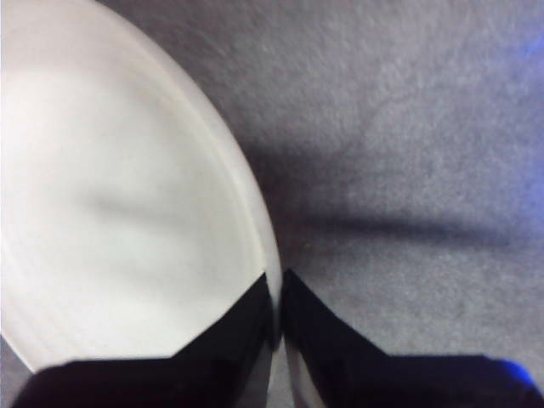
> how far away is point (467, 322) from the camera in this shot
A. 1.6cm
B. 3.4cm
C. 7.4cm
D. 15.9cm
D.
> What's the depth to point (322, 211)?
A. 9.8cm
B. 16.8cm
B.
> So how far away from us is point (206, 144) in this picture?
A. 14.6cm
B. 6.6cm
A.
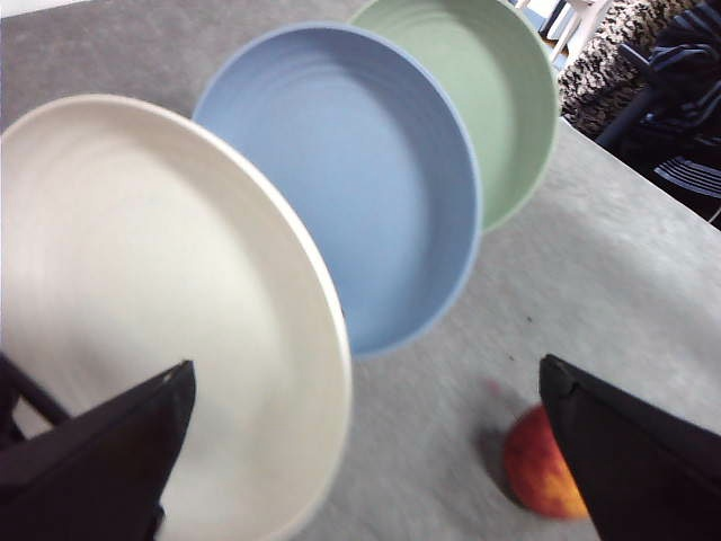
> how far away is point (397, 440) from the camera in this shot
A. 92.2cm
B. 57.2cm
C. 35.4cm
C.
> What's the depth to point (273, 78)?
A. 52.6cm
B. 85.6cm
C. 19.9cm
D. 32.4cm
D.
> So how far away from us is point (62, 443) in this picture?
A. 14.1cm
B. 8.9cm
B.
